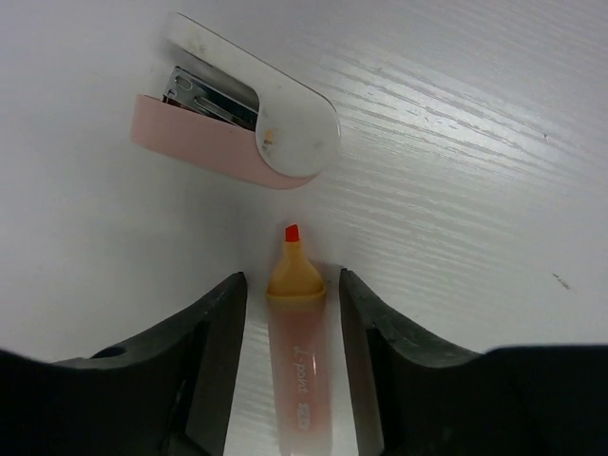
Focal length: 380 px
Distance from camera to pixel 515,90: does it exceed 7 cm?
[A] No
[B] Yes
B
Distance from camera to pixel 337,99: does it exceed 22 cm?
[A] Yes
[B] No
B
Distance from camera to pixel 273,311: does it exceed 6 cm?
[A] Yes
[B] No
A
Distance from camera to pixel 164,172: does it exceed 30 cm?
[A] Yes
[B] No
B
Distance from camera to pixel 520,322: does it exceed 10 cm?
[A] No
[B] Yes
B
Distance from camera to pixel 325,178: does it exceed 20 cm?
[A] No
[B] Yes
A
